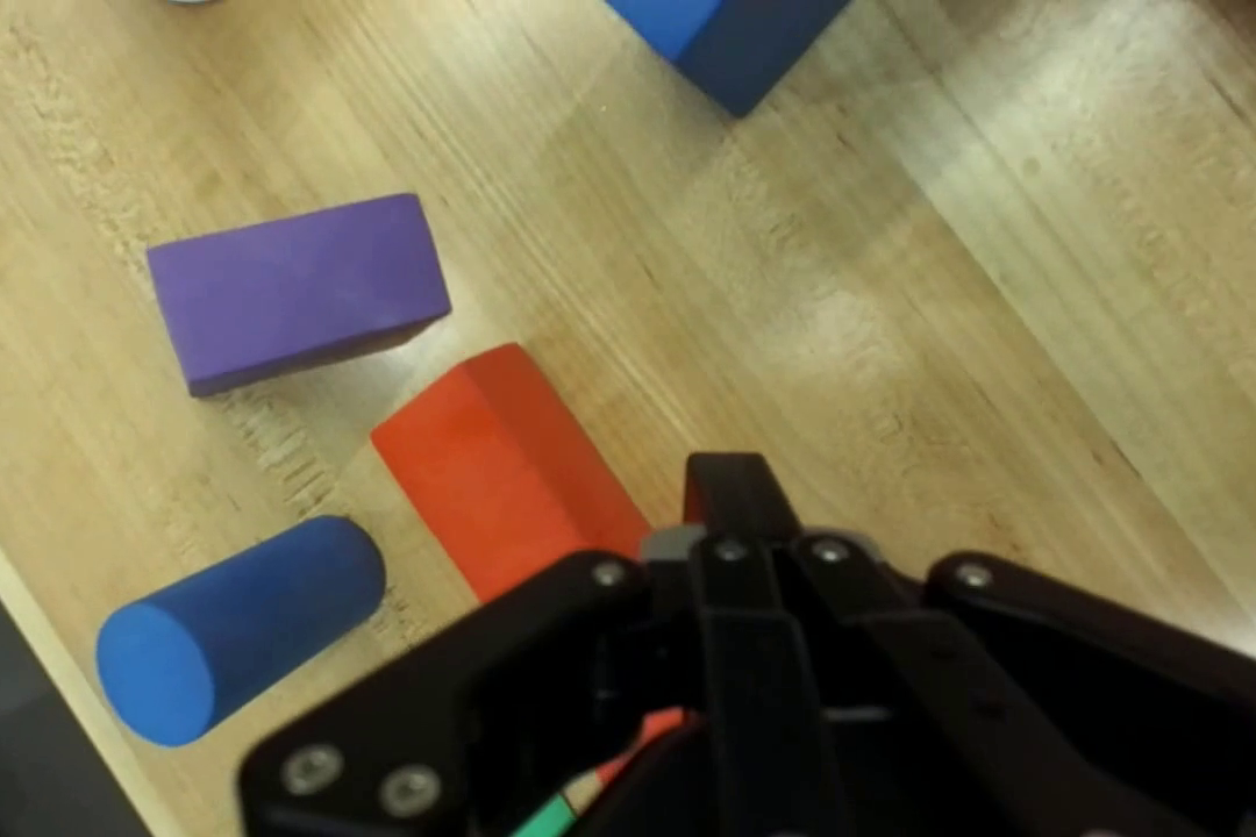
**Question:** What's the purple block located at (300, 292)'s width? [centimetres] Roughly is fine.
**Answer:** About 4 cm across.

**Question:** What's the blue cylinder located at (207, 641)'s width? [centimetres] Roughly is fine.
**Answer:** About 4 cm across.

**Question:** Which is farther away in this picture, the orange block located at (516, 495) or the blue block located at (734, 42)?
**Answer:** It's the orange block.

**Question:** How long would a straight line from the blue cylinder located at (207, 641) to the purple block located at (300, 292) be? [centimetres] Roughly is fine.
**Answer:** It comes to 9 cm.

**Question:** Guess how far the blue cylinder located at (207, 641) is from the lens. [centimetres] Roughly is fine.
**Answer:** Roughly 21 cm from the viewpoint.

